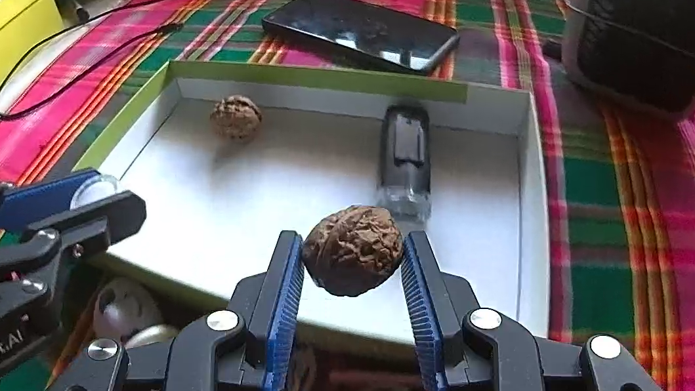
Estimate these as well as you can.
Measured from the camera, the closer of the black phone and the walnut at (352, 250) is the walnut.
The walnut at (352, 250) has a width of twenty-eight millimetres.
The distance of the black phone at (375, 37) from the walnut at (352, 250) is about two hundred twenty-eight millimetres.
